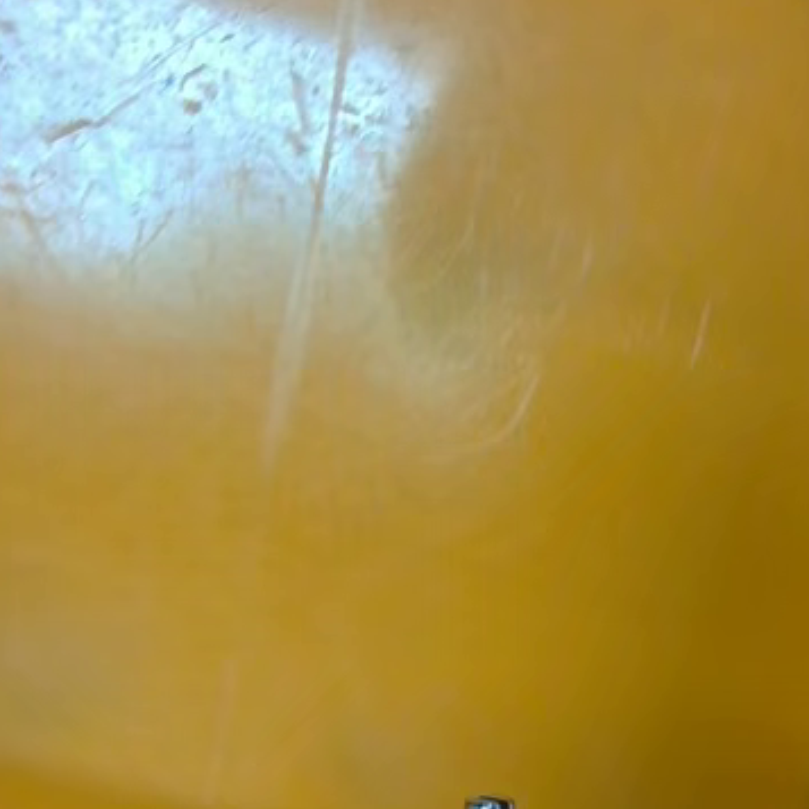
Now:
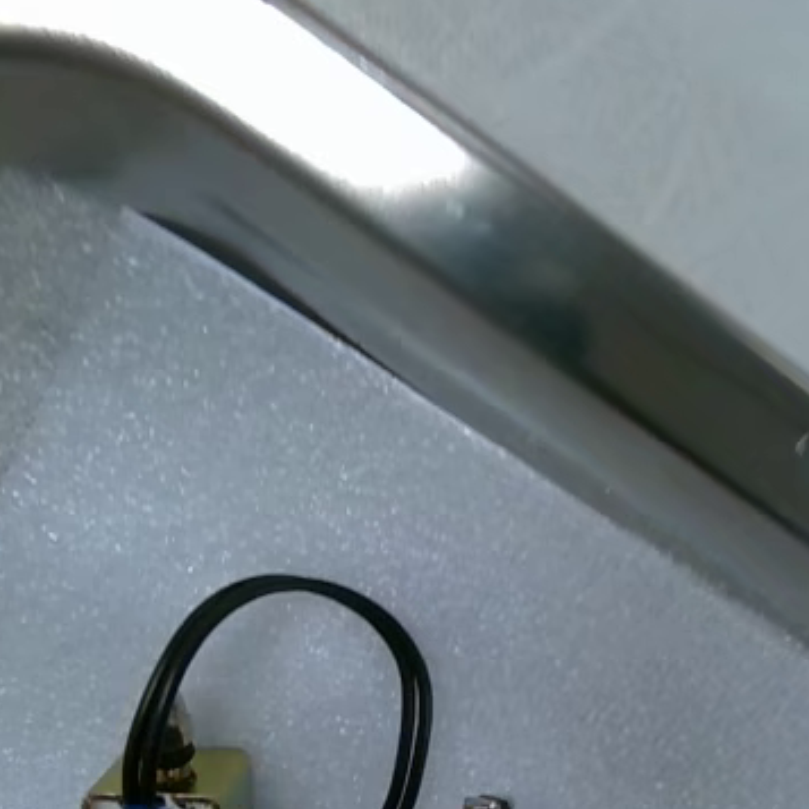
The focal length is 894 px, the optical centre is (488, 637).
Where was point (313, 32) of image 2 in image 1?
out of view
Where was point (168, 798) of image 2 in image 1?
out of view
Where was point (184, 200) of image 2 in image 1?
out of view
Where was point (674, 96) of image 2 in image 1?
out of view
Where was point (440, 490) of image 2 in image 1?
out of view
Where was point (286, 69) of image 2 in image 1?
out of view
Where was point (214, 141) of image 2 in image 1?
out of view
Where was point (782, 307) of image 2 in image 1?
out of view
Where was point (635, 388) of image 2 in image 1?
out of view
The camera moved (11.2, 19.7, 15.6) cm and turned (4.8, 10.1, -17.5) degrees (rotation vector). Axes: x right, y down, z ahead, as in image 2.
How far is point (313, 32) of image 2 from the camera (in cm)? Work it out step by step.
Match in image 1: out of view, so can't triangulate
Depth by eye ≈ 7.1 cm
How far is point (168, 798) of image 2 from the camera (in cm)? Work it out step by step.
Match in image 1: out of view, so can't triangulate
Depth by eye ≈ 10.0 cm
